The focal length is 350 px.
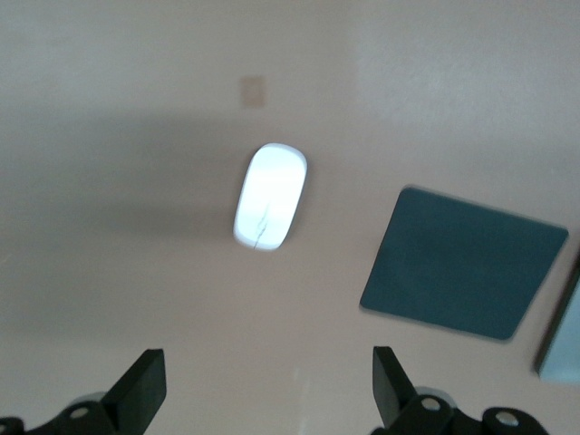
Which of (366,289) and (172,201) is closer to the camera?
(172,201)

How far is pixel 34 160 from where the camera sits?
37.1cm

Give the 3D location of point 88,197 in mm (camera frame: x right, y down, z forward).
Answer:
(-225, -27, 384)

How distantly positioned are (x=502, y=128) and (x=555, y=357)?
0.305 m

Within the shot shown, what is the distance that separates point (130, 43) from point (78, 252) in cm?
23.7

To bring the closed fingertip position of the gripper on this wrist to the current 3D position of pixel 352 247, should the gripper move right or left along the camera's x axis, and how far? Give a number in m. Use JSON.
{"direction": "right", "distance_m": 0.079}

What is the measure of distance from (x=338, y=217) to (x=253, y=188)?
10.0cm

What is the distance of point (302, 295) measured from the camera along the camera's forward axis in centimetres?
42.4

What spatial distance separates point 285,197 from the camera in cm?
37.5

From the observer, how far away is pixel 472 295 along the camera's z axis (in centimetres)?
42.3

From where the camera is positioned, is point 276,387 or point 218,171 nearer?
point 218,171

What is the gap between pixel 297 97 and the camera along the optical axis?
35.3 cm

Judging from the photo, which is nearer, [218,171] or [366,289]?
[218,171]

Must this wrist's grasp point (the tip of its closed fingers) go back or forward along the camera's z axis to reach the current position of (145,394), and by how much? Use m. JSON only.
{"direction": "back", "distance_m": 0.035}

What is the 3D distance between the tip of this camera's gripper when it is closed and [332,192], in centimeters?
24.5

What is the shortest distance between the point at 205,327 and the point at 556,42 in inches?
19.17

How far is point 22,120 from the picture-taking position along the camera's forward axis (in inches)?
14.12

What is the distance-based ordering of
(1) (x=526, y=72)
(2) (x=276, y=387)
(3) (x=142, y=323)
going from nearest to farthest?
(1) (x=526, y=72) → (3) (x=142, y=323) → (2) (x=276, y=387)

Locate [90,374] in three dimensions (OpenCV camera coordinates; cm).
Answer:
(-26.8, 20.2, 45.9)

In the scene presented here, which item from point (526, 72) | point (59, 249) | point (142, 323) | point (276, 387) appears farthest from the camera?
point (276, 387)

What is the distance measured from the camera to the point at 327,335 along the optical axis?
442mm

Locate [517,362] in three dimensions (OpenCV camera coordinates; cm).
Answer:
(29.3, 18.4, 45.5)

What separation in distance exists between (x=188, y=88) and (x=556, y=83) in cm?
36.9

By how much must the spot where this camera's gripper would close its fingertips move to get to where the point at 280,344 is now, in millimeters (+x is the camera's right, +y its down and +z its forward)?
(-5, 95, 282)

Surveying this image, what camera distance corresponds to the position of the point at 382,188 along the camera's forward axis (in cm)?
38.3

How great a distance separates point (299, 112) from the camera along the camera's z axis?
0.358m

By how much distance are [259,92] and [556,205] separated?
0.349 metres
